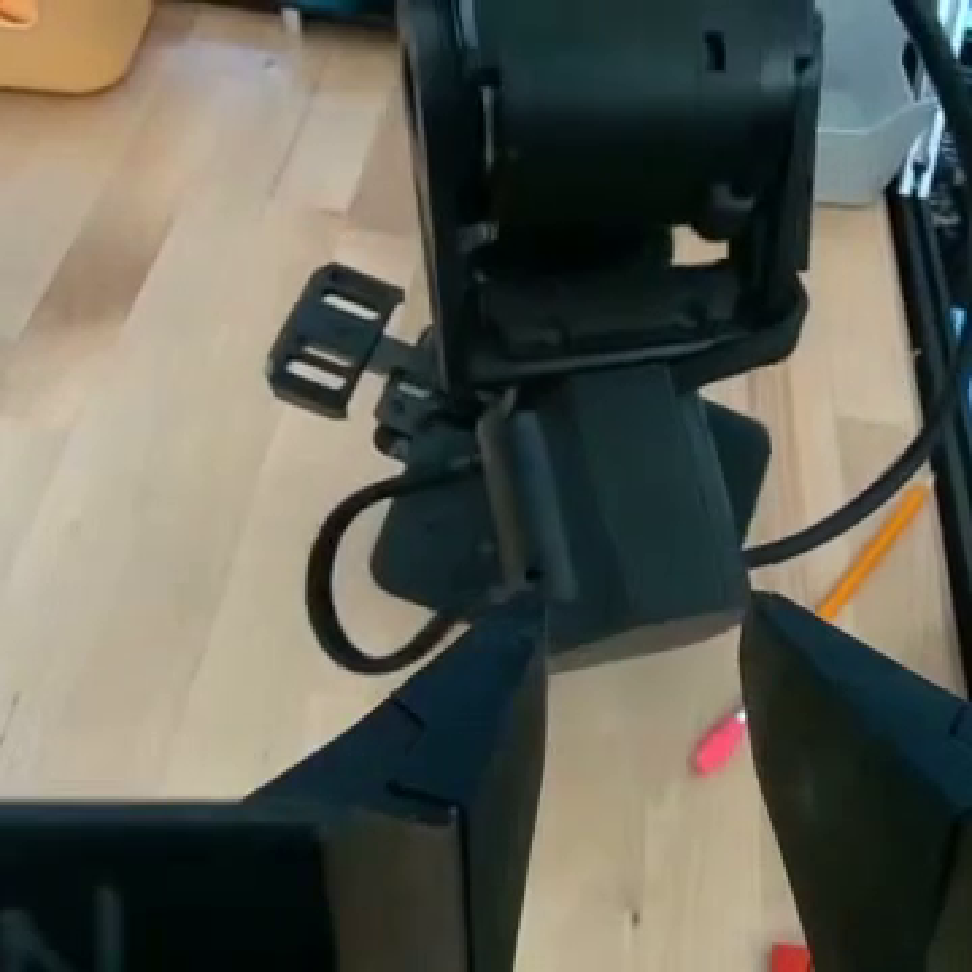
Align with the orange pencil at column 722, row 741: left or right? Right
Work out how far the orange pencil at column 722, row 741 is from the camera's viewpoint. 0.362 m
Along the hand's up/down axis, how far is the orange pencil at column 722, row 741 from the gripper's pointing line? 0.164 m down
